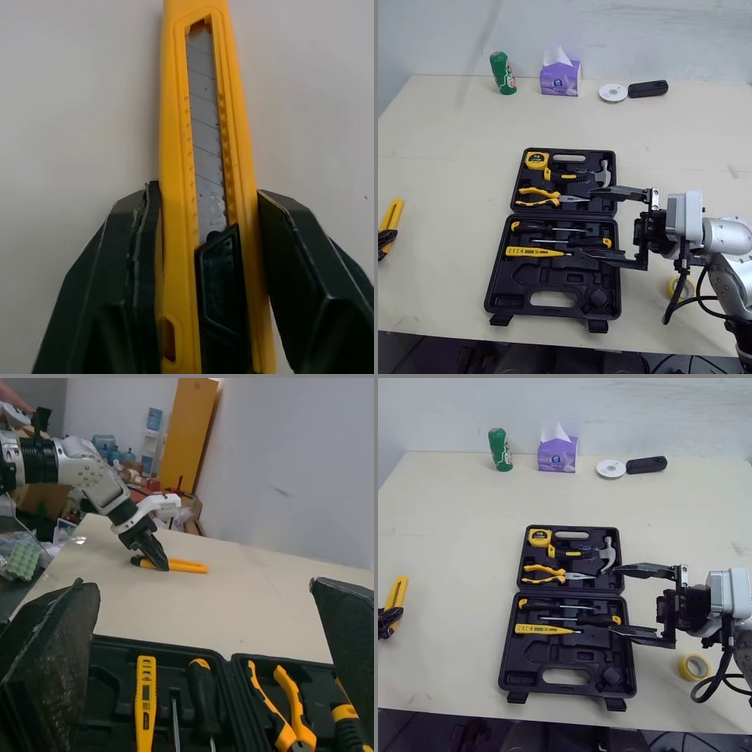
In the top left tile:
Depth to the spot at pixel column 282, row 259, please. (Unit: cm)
7.0 cm.
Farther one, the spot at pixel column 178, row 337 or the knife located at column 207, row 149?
The knife located at column 207, row 149.
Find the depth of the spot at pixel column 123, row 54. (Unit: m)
0.111 m.
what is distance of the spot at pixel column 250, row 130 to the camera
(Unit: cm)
10.1 cm.
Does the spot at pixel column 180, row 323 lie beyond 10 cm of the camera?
No.
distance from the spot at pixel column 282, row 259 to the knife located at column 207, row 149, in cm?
4.3 cm.
